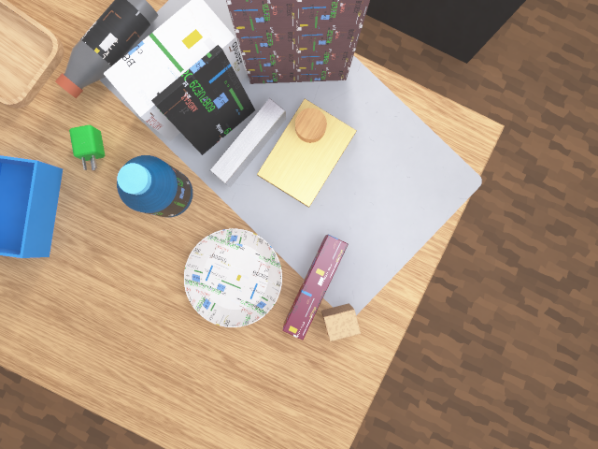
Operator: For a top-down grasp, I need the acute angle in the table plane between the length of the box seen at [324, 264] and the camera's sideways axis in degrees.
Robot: 65
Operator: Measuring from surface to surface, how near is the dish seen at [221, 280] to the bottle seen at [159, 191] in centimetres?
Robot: 4.5
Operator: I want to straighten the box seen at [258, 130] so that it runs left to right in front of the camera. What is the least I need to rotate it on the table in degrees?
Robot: 51
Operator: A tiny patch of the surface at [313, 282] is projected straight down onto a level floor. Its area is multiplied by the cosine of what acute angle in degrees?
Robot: 0
